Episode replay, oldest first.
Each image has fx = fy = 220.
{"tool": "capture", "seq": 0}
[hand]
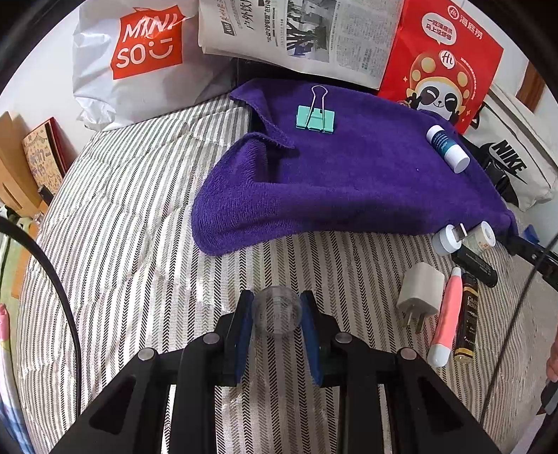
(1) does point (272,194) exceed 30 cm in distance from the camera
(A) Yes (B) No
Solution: (B)
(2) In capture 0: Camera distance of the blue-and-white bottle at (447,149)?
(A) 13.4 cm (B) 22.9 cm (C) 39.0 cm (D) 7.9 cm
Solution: (B)
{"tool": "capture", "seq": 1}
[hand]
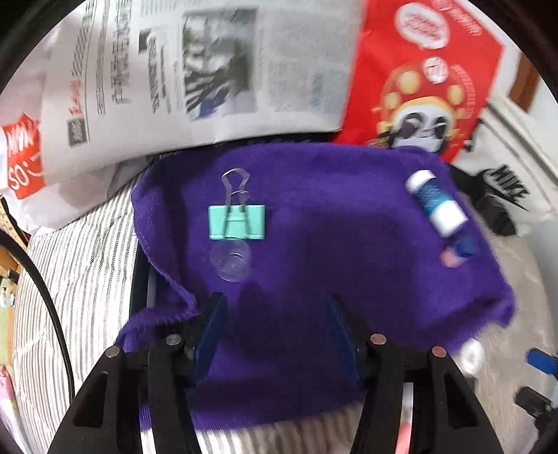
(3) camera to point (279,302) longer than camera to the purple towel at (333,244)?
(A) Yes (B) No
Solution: (B)
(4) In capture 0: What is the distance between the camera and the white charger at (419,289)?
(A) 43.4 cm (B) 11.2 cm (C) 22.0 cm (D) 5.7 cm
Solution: (B)
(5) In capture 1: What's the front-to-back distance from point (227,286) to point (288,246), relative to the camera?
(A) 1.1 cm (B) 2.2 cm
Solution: (B)
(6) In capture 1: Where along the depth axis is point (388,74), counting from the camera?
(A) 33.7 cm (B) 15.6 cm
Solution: (B)
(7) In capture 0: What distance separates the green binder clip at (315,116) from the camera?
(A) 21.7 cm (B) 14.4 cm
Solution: (A)
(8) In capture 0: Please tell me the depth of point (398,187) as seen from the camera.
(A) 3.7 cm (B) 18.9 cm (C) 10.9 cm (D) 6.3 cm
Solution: (B)
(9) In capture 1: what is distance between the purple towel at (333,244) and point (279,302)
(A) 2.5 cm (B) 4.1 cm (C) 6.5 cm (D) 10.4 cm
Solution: (C)
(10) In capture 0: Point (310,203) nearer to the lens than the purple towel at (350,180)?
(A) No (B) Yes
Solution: (B)
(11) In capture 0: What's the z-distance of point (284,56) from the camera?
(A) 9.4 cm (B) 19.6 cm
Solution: (B)
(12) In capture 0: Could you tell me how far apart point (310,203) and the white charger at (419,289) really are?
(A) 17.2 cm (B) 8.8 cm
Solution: (B)
